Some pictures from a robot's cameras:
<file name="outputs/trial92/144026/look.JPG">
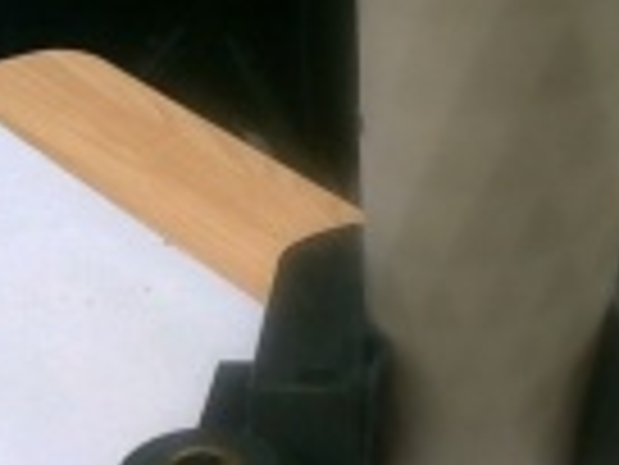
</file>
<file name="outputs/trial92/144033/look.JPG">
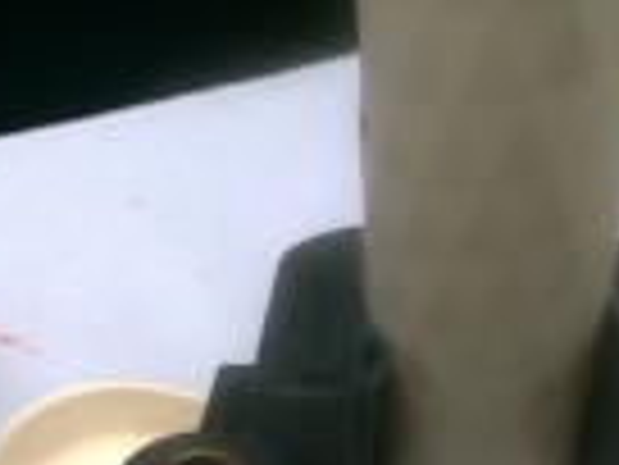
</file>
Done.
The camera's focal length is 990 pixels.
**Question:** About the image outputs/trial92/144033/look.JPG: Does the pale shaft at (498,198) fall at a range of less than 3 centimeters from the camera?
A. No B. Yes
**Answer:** A. No

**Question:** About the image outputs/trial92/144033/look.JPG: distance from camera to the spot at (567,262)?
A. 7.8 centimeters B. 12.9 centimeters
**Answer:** A. 7.8 centimeters

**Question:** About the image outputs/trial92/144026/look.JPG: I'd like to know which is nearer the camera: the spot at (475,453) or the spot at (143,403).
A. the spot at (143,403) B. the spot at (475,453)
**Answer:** B. the spot at (475,453)

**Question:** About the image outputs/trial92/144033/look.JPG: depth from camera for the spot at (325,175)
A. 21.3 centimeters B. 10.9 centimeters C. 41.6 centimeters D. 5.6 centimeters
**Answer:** C. 41.6 centimeters

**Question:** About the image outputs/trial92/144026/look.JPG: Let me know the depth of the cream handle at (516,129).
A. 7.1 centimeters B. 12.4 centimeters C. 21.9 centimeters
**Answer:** A. 7.1 centimeters

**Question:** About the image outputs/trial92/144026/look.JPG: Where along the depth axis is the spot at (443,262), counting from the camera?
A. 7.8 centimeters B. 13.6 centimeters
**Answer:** A. 7.8 centimeters

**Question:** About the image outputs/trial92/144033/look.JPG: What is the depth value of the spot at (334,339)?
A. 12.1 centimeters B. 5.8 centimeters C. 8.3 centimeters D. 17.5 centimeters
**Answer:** C. 8.3 centimeters

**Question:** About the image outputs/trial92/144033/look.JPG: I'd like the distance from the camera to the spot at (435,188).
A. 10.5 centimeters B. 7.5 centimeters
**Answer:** B. 7.5 centimeters

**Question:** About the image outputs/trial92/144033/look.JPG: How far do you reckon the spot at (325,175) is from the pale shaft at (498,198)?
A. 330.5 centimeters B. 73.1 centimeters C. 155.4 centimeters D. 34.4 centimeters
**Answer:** D. 34.4 centimeters

